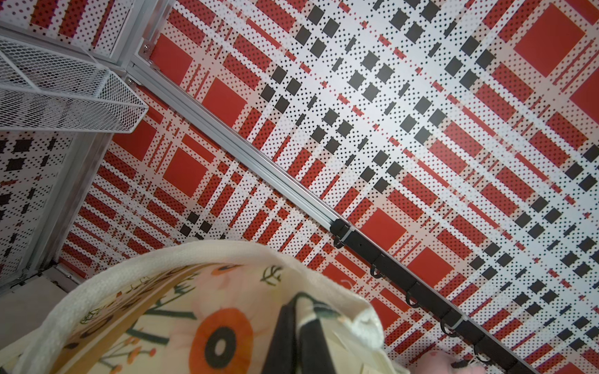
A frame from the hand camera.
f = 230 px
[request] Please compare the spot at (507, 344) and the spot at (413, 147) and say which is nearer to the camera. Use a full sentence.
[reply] Comparing the spot at (507, 344) with the spot at (413, 147), the nearer to the camera is the spot at (413, 147).
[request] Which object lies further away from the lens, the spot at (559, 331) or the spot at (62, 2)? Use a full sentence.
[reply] Out of the spot at (559, 331) and the spot at (62, 2), the one further from the camera is the spot at (559, 331).
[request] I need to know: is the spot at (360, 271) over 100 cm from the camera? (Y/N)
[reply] N.
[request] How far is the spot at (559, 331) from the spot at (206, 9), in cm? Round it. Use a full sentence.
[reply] The direct distance between the spot at (559, 331) and the spot at (206, 9) works out to 85 cm.
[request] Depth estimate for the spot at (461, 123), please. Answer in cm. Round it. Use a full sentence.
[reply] In this image, the depth of the spot at (461, 123) is roughly 39 cm.
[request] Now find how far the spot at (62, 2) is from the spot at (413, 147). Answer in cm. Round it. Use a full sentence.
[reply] Measured in 3D, the distance from the spot at (413, 147) to the spot at (62, 2) is 53 cm.
